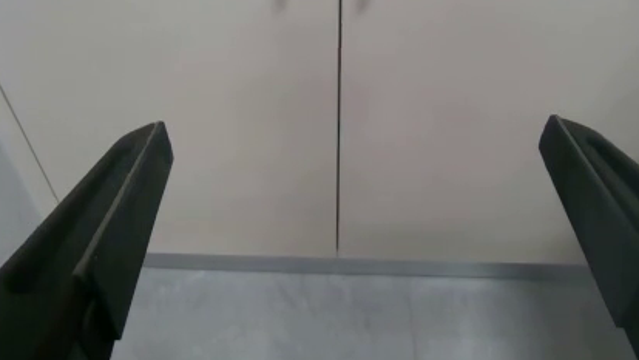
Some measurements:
The distance of the spot at pixel 17,149 from the closed cabinet doors at 338,61 is about 17.5 inches.
The spot at pixel 508,144 is at a depth of 23.9 inches.
The distance between the lens and the closed cabinet doors at 338,61 is 21.1 inches.
Relative to the camera, the spot at pixel 382,112 sits at a depth of 22.8 inches.
From where the picture was taken, the spot at pixel 34,19 is about 20.4 inches away.
The spot at pixel 34,19 lies at a distance from the spot at pixel 382,112 of about 15.2 inches.
A straight line from the spot at pixel 184,283 to the spot at pixel 283,146 would be 16.8 inches long.
